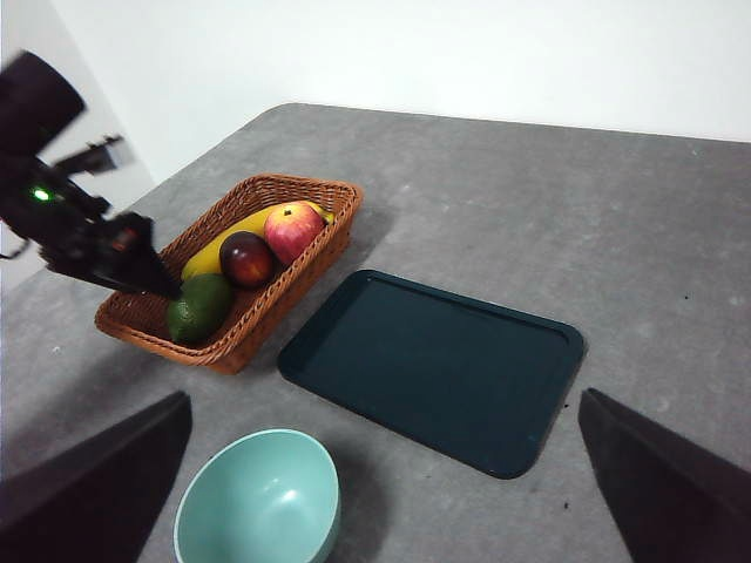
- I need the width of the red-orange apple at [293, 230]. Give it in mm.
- Probably around 67 millimetres.
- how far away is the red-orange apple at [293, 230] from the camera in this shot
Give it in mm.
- It's roughly 590 millimetres from the lens.
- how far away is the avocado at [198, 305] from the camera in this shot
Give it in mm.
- It's 558 millimetres away.
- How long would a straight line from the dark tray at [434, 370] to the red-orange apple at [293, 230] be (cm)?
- 22.6 centimetres or so.
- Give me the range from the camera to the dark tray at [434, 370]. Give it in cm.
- 48.9 centimetres from the camera.
